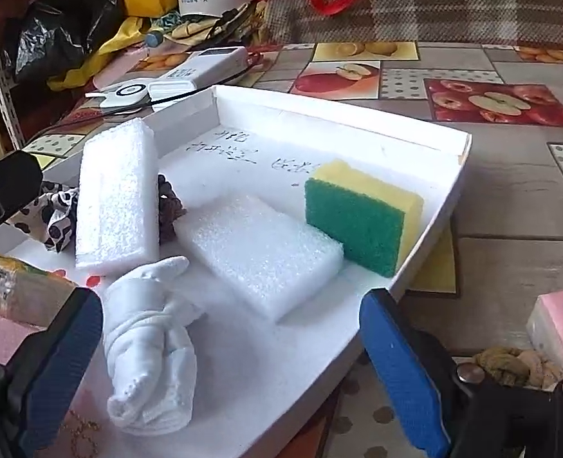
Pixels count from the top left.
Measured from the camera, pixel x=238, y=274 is 19.6 cm away.
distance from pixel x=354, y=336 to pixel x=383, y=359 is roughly 3.7 cm
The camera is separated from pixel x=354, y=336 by 14.0 cm.
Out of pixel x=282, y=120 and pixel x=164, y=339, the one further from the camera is pixel x=282, y=120.
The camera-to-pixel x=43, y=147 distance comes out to 39.5 cm.
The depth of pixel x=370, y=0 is 62.6 cm.
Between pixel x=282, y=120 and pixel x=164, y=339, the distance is 22.9 cm.
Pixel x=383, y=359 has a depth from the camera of 10.3 cm.
